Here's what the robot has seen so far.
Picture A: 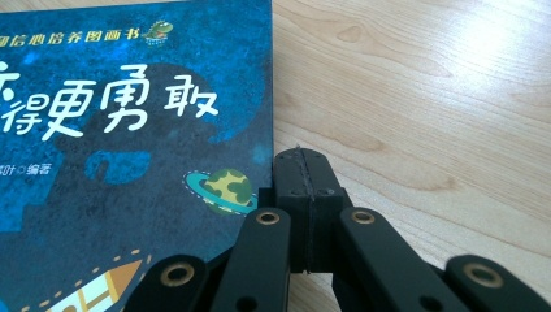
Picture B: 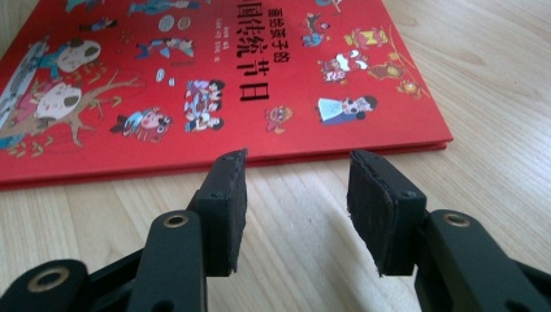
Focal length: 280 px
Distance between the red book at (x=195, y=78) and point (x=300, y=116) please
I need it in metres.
0.064 meters
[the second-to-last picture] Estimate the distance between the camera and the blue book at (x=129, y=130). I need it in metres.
0.109 meters
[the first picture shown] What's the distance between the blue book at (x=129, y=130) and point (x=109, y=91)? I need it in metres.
0.023 meters
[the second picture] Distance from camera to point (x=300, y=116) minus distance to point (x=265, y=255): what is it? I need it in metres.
0.025 meters
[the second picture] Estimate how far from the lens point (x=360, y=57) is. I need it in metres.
0.160 meters
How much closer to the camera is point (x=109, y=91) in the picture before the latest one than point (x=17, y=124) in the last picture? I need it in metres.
0.026 meters
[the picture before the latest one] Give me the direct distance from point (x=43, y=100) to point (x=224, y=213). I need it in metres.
0.095 meters
